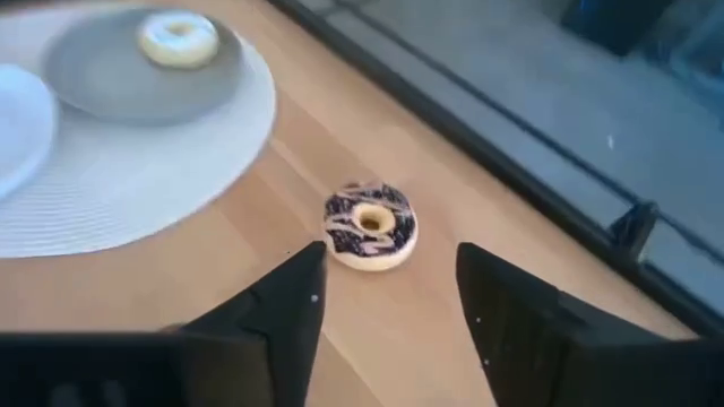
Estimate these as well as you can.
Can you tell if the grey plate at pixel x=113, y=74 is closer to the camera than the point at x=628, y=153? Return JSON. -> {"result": true}
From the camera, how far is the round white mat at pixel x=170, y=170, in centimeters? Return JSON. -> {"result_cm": 34.4}
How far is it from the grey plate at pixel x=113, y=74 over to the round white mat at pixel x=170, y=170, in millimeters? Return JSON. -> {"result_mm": 149}
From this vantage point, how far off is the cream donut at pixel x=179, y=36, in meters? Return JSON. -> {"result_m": 0.405}
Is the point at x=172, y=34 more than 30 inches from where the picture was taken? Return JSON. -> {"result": false}
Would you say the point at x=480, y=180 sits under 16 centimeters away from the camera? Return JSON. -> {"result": false}
